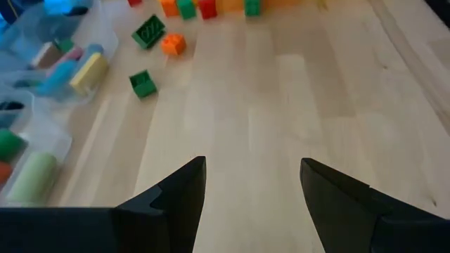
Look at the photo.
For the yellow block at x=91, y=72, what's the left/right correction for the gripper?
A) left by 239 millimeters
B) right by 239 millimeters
A
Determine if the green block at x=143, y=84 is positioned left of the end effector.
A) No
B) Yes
B
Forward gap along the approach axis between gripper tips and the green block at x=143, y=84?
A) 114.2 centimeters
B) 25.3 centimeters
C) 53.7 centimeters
B
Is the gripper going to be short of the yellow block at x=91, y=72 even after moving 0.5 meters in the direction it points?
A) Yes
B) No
B
